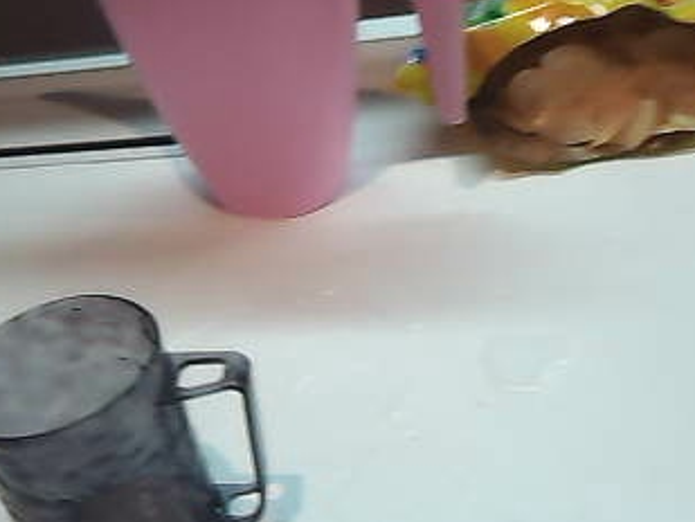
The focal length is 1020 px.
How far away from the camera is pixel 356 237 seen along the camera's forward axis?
0.564m

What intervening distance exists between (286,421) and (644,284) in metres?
0.180

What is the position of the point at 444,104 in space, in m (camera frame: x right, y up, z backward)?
(0.050, 0.082, -0.538)

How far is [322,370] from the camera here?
47.7cm

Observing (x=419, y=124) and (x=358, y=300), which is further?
(x=419, y=124)

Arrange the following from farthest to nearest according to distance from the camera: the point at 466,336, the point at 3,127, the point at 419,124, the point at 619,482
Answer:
the point at 3,127, the point at 419,124, the point at 466,336, the point at 619,482

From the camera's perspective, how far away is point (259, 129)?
550 mm

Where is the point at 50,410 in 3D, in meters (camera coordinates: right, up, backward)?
(-0.107, -0.054, -0.364)

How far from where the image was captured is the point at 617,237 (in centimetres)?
52.0

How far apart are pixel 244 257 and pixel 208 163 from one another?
6.0cm

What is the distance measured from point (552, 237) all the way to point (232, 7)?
0.198m

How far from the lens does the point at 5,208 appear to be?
66.9 cm

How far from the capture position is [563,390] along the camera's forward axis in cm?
43.7

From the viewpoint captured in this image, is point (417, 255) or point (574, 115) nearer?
point (417, 255)

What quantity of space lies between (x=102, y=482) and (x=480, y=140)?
35.9 centimetres

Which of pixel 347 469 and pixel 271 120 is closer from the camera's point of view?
pixel 347 469

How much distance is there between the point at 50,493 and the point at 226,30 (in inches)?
10.18

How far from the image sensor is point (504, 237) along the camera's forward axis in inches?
21.18

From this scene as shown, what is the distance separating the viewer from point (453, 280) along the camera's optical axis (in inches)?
20.25

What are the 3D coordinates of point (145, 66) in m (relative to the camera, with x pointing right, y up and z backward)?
(-0.110, 0.105, -0.553)

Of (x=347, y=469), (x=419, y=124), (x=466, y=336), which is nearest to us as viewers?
(x=347, y=469)

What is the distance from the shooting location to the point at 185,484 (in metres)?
0.371

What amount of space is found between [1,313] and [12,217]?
0.113m
